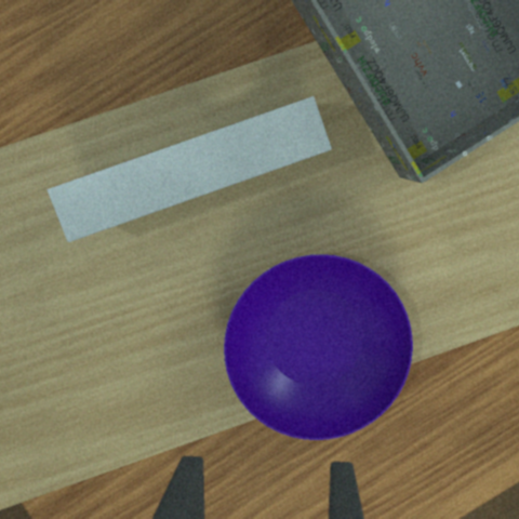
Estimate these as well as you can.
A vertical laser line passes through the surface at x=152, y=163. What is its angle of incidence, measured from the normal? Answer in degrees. 0
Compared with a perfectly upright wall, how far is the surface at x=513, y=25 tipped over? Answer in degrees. 90
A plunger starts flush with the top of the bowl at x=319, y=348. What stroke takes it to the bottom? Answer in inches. 1.2
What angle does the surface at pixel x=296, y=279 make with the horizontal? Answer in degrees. 38
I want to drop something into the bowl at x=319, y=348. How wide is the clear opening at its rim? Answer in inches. 4.6
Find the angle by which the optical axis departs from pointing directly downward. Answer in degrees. 8
